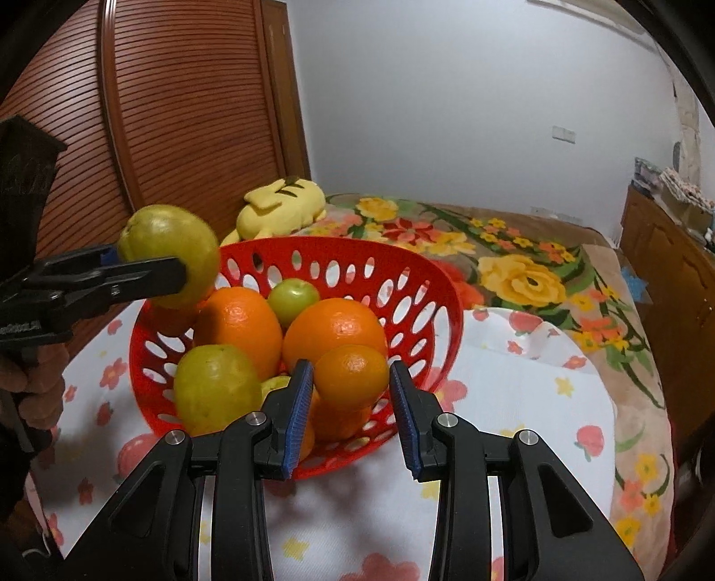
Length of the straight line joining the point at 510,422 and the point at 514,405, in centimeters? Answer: 1.8 centimeters
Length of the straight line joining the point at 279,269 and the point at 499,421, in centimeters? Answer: 25.9 centimeters
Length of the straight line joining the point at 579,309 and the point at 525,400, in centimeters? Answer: 67.4 centimeters
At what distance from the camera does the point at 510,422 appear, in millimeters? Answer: 185 millimeters
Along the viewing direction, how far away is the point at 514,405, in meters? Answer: 0.197 meters
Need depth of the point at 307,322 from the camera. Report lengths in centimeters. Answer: 19.9 centimeters
